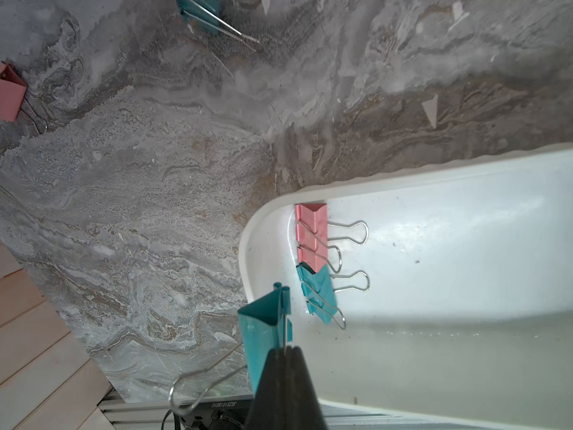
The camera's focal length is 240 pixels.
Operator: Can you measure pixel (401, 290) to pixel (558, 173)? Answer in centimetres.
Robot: About 12.4 centimetres apart.
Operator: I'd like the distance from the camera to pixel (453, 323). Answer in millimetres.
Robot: That's 204 millimetres.
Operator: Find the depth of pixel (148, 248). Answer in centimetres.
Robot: 27.2 centimetres from the camera.
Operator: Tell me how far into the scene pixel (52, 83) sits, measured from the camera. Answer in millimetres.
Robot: The camera is 232 millimetres from pixel (52, 83).
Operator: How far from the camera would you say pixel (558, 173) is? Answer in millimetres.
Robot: 154 millimetres, roughly.
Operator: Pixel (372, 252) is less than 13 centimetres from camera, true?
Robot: no
